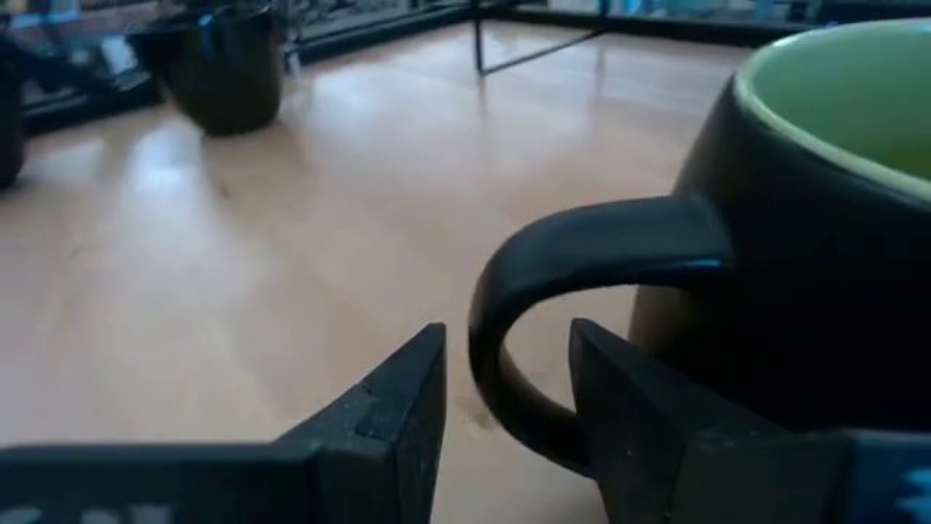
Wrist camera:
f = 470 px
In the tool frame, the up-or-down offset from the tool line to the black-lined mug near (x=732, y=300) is 2.2 cm up.
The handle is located 4.2 cm from the end effector's fingertips.
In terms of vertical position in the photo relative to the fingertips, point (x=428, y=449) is further down.
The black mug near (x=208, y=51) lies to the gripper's left.
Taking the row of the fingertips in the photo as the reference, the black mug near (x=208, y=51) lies above it.
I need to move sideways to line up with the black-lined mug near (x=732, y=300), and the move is 3.4 cm to the right.
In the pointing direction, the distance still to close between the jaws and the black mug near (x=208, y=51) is 28.4 cm.
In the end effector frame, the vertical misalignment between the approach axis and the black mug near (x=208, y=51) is 8.1 cm up.
